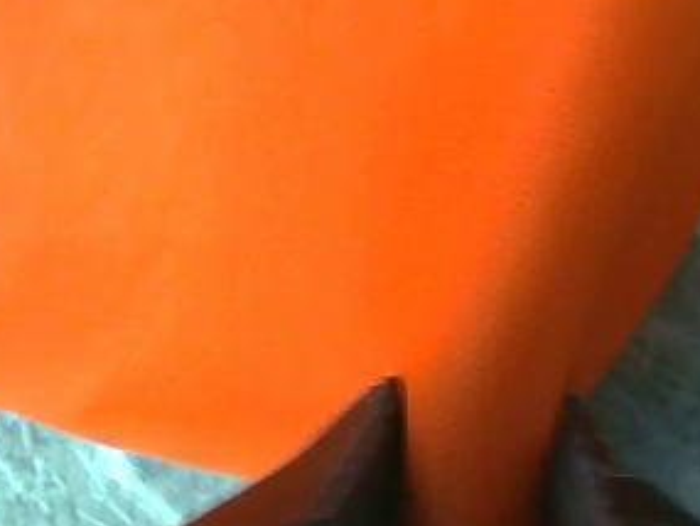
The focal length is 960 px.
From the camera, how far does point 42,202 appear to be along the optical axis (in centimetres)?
21.2

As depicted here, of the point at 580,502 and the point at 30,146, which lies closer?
the point at 580,502

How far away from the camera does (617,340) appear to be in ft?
0.452

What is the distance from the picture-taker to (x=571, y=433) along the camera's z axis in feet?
0.391

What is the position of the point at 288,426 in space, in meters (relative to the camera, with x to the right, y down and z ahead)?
(-0.010, 0.029, 0.176)

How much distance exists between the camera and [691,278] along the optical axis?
135 mm

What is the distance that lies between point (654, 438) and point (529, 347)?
0.092ft

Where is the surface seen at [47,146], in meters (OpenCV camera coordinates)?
(-0.061, -0.024, 0.210)

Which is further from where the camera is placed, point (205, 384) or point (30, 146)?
point (30, 146)

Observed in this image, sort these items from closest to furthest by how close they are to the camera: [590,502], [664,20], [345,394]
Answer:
1. [590,502]
2. [664,20]
3. [345,394]

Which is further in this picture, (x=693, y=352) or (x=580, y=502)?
(x=693, y=352)

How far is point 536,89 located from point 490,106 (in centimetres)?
1.0

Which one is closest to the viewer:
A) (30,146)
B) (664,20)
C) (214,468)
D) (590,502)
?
(590,502)

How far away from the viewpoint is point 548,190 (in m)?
0.128

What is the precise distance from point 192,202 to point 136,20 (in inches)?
1.41

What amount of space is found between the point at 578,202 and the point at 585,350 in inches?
0.89

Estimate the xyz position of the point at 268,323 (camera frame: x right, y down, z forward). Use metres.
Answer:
(-0.014, 0.011, 0.177)

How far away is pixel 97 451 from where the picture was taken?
224 mm

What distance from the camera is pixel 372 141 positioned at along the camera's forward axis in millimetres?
159

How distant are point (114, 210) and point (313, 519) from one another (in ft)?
0.392

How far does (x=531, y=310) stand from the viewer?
13.0 centimetres

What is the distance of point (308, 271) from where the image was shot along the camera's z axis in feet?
0.560

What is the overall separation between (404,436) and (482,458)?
0.012 meters
